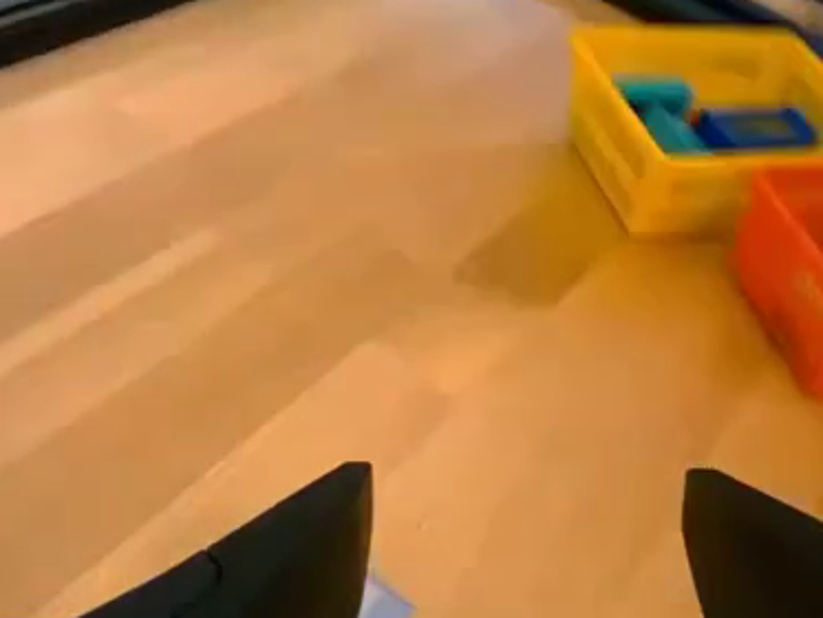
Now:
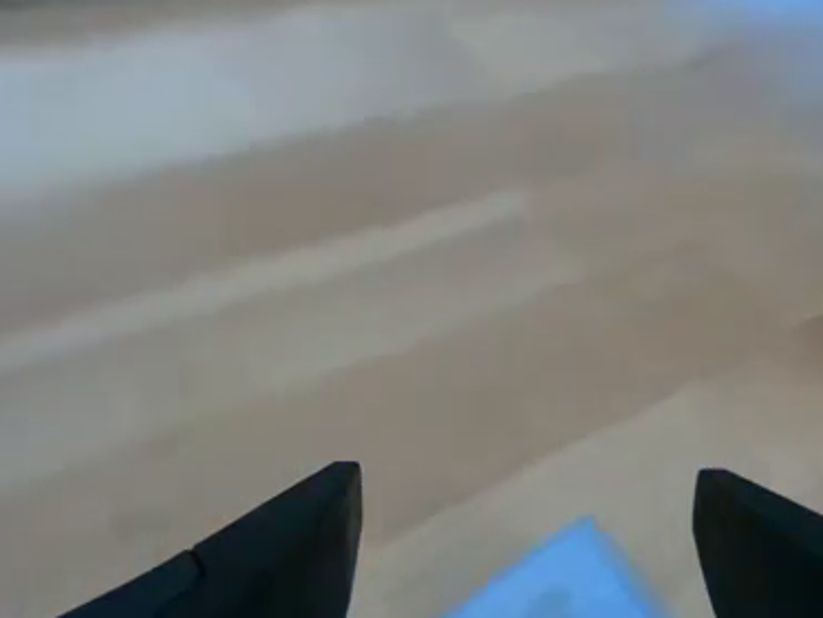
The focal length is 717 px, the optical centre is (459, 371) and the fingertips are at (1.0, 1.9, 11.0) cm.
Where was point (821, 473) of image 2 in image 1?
[479, 374]
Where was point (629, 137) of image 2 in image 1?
[298, 155]
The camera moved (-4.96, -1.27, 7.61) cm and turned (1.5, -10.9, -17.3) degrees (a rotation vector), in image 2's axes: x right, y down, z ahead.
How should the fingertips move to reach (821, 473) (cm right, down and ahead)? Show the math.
Same point in image 1: (479, 374)
Lens distortion: small
Without the rotation = (479, 374) rotated by (-1.5, 10.9, 17.3) degrees = (611, 420)
Shift in x = 611 - 821 = -210 px
Pixels from centre = 611 - 459 = 152 px
Depth = (focal length * move right - pixels from centre * move ahead) / shift = (717 * (-4.96) - 152 * 7.61) / (-210) = (-3556.32 - 1156.72) / (-210) = -4713.04 / (-210) = 22.4 cm
Right of the camera = (x - centre x) * depth / focal length = (821 - 459) * 22.4 / 717 = 11.3 cm
Down from the camera = (y - centre y) * depth / focal length = (473 - 371) * 22.4 / 717 = 3.2 cm
Offset = (right, down, depth) - fingertips = (11.3, 3.2, 22.4) - (1.0, 1.9, 11.0) = (10.3, 1.3, 11.4) cm
Between the fingers? no
